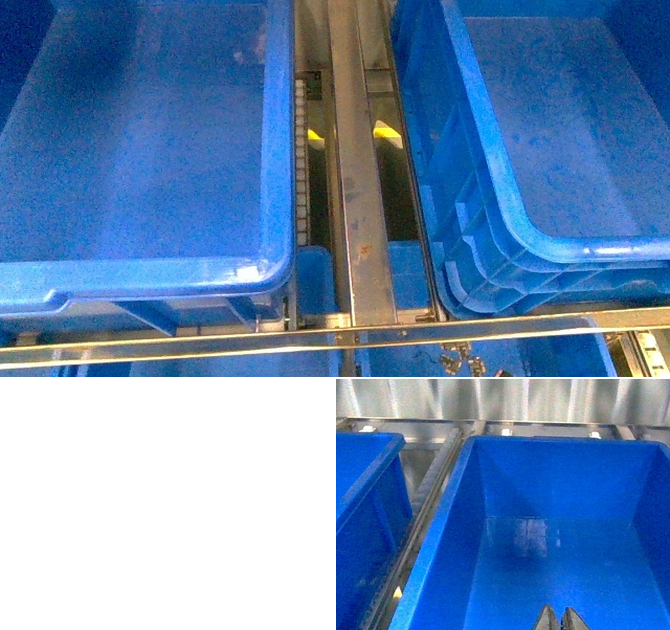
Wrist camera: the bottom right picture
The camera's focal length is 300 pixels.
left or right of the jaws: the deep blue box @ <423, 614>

left

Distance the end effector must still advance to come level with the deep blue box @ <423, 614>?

~0.147 m

